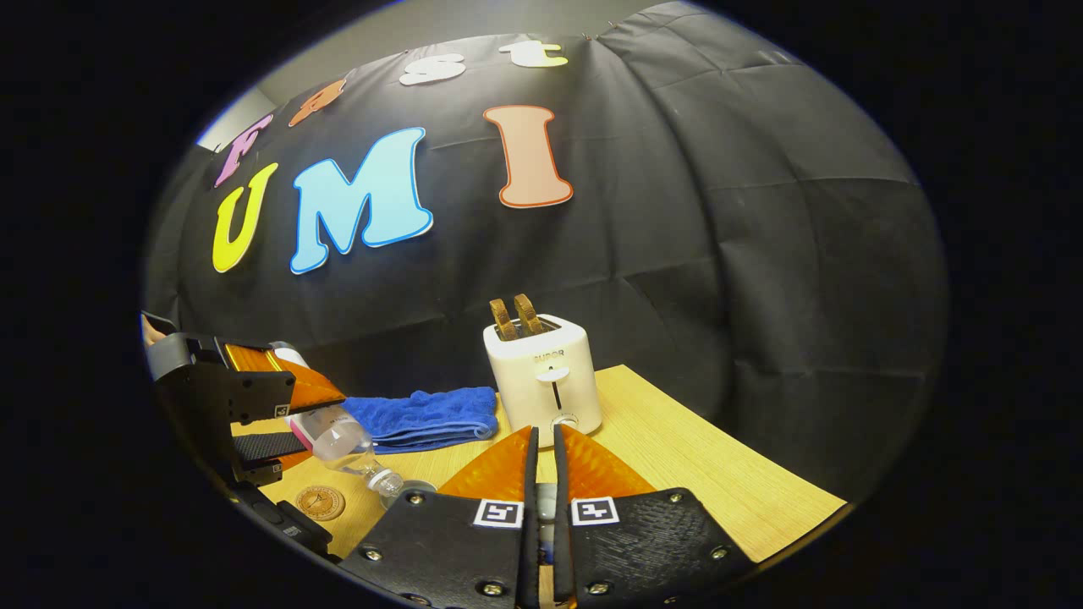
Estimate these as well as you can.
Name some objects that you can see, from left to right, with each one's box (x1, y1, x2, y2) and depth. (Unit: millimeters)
blue letter M: [290, 128, 432, 274], 416 mm
blue towel: [343, 387, 498, 454], 368 mm
white toaster: [483, 314, 602, 447], 288 mm
orange letter I: [483, 105, 573, 208], 501 mm
toasted bread slice: [489, 299, 519, 341], 367 mm
toasted bread slice: [514, 294, 546, 336], 376 mm

